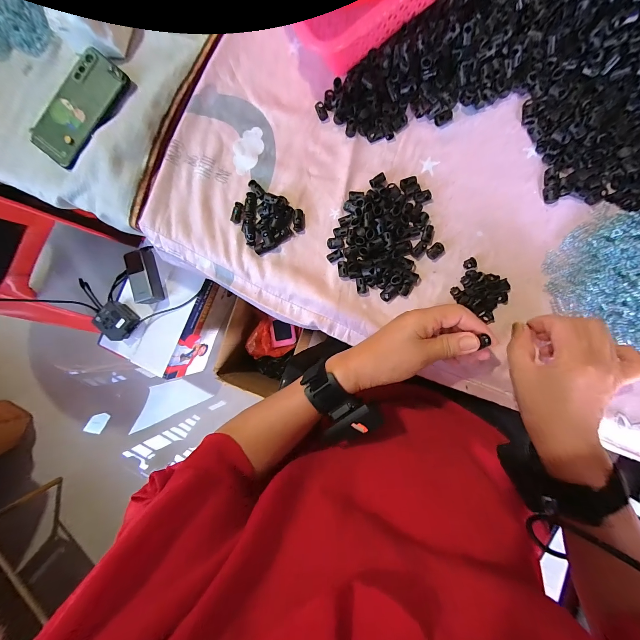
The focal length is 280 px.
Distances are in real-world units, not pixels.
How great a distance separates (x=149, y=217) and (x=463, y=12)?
472 mm

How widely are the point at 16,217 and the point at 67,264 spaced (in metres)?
0.434

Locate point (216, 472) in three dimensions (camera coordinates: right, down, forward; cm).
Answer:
(-10.0, 14.7, 27.4)

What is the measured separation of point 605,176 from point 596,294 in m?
0.143

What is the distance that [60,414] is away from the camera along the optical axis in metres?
1.076

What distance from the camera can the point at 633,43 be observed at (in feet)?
1.029

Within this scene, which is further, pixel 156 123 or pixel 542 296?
pixel 156 123

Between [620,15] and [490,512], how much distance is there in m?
0.570

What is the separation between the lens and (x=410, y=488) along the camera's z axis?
1.034ft

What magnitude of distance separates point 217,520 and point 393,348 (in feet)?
0.675

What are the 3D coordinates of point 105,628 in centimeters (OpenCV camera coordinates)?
(-10.8, 15.5, 14.3)

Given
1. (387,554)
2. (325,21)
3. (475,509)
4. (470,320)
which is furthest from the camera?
(325,21)

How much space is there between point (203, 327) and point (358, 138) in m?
0.624

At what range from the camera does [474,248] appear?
0.348 m

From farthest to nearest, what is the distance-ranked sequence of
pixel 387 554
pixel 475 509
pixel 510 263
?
pixel 510 263 → pixel 475 509 → pixel 387 554

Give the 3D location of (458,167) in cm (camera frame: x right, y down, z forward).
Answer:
(17.3, -19.1, 35.5)

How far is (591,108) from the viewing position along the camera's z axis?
0.327 metres

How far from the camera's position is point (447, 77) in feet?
1.158

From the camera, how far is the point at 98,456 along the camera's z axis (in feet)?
4.467

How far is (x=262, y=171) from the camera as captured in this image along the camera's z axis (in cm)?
39.0

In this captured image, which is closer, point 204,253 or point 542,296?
point 542,296

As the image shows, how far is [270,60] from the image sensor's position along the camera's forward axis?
15.45 inches

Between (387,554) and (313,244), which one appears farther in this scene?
(313,244)
